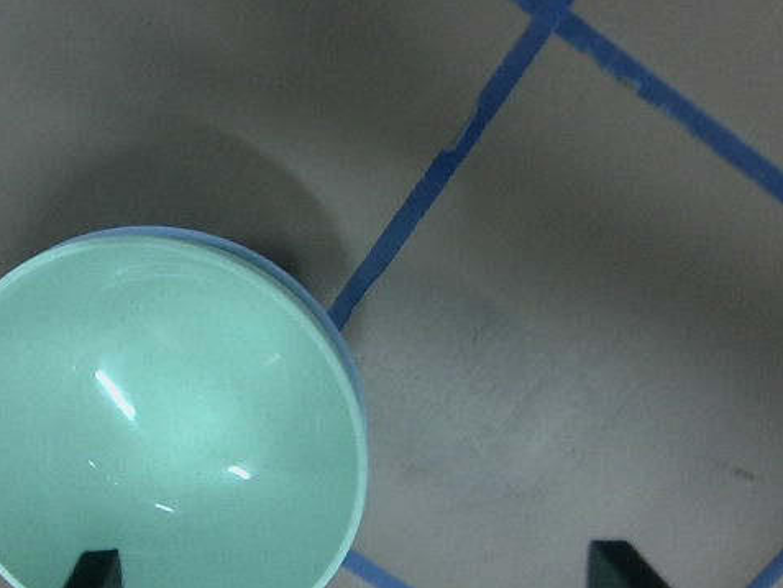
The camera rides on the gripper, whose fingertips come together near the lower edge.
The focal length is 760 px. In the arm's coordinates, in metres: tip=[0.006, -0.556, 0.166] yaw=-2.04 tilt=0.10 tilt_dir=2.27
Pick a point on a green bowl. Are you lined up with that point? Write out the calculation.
Green bowl: pixel (148, 398)
Going straight down, the gripper lands at: (336, 339)
Gap right in the picture ≈ -0.082 m
Gap up in the picture ≈ -0.022 m
Picture right, in the arm's axes = (cos(yaw), sin(yaw)) = (cos(-2.04), sin(-2.04)) = (-0.452, -0.892)
Picture up, in the arm's axes = (-sin(yaw), cos(yaw)) = (0.892, -0.452)
Move = gap right · picture right + gap up · picture up = -0.082 · (-0.452, -0.892) + (-0.022) · (0.892, -0.452) = (0.017, 0.083) m
Goal = tip + move = (0.006, -0.556) + (0.017, 0.083) = (0.023, -0.473) m
Length of the move = √(0.017² + 0.083²) = 0.085 m
Lined up (within 0.02 m)? 0.085 ≥ 0.02, so no
